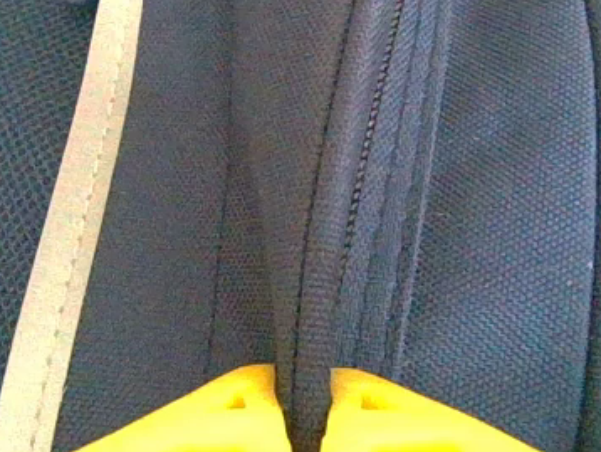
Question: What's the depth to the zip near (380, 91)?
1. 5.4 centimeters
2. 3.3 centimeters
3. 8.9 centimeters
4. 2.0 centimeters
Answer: 3

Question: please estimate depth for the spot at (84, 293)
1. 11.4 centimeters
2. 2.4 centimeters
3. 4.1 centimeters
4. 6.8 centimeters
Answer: 1

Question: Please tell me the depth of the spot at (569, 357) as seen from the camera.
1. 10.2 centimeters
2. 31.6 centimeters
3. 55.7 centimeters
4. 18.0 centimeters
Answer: 1

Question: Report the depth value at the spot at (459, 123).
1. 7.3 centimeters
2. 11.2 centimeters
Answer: 2

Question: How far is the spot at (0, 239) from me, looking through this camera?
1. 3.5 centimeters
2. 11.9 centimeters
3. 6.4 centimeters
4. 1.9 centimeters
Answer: 2

